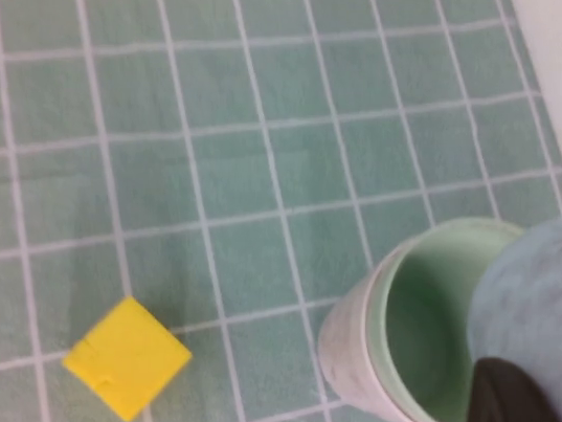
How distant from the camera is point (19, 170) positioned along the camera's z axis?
301 mm

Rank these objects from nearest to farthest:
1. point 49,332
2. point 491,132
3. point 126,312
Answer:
point 126,312
point 49,332
point 491,132

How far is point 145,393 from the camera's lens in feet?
0.832

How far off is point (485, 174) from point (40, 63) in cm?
24.8

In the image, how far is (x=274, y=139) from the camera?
0.340 meters

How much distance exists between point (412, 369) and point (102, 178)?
176mm

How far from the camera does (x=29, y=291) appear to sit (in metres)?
0.286

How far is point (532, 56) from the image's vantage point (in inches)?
15.85

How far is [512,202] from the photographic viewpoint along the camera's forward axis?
1.209 feet

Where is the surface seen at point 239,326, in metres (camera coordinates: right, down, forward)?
(-0.020, 0.056, 0.306)

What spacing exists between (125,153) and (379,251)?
141 mm

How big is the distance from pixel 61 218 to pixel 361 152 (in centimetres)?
16.1

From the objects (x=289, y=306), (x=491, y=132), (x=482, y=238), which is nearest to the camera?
(x=482, y=238)

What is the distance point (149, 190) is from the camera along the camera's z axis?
0.314 meters

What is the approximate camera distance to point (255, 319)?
309 millimetres

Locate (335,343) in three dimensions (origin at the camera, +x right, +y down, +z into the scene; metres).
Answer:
(0.023, 0.057, 0.271)

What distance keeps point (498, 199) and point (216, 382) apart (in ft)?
0.630

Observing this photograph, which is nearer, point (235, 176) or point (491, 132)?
point (235, 176)

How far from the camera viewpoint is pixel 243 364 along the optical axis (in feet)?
0.989

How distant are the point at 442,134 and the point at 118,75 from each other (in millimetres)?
183

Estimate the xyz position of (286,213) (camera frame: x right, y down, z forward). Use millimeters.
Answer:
(3, 1, 330)

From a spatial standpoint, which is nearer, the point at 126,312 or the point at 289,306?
the point at 126,312
